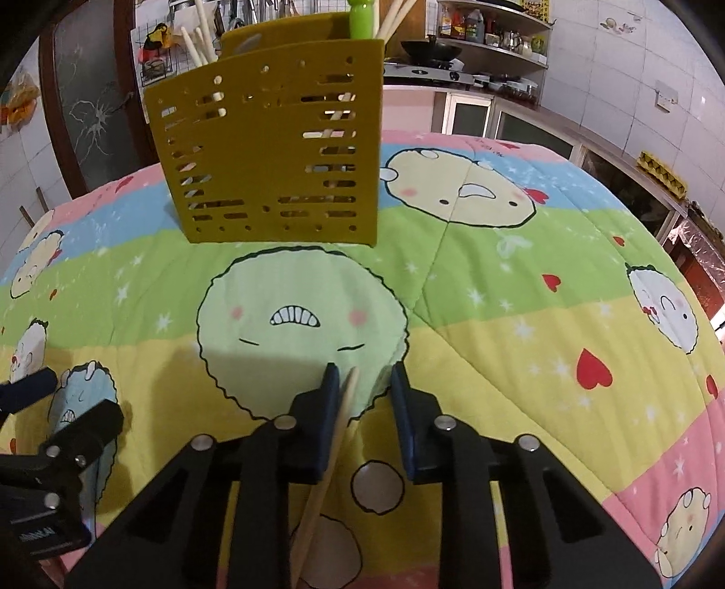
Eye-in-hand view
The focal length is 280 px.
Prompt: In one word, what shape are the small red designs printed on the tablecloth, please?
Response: Hearts

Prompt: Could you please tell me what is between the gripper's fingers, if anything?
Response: A thin wooden stick

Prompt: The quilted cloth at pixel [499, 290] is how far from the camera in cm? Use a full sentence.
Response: The quilted cloth at pixel [499, 290] sits 15.1 cm from the camera.

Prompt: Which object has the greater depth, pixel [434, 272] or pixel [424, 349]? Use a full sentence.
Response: Looking at pixel [434, 272] and pixel [424, 349], the one further back is pixel [434, 272].

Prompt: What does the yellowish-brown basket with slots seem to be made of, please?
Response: Plastic

